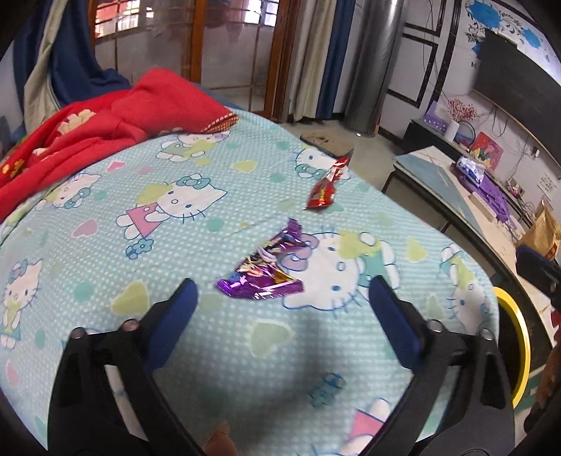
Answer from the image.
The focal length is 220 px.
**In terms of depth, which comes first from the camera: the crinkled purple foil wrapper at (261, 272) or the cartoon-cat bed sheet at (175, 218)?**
The crinkled purple foil wrapper

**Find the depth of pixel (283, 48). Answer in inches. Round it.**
58 inches

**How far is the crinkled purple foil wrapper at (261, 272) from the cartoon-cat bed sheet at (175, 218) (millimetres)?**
108 millimetres

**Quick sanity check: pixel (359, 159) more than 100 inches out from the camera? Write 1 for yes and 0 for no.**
0

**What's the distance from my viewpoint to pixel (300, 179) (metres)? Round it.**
0.28 metres

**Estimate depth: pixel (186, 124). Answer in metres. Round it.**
0.31 metres

